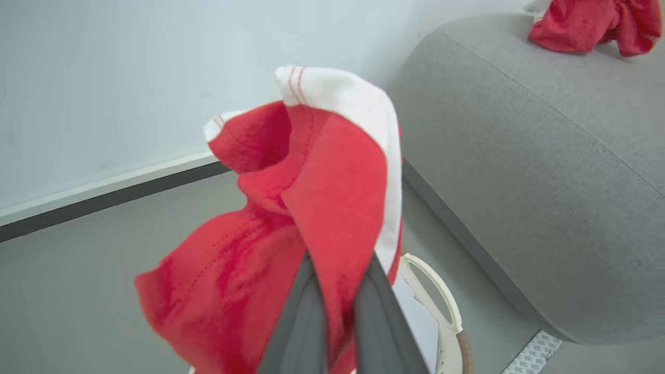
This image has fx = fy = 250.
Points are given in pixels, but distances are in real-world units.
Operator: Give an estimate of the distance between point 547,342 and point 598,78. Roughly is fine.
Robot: Approx. 45 cm
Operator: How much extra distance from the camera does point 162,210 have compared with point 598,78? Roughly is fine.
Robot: Approx. 19 cm
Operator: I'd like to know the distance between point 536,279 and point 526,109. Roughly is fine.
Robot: Approx. 25 cm
